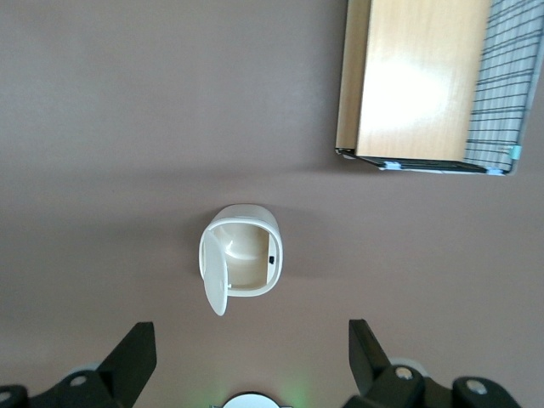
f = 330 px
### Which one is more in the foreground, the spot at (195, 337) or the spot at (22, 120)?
The nearer one is the spot at (22, 120).

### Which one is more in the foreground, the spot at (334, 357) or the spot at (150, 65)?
The nearer one is the spot at (150, 65).

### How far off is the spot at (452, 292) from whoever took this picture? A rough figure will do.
Looks like 27 inches.

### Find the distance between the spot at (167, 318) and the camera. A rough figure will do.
Somewhere near 27 inches.

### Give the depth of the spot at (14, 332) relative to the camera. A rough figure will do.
Maybe 27 inches.

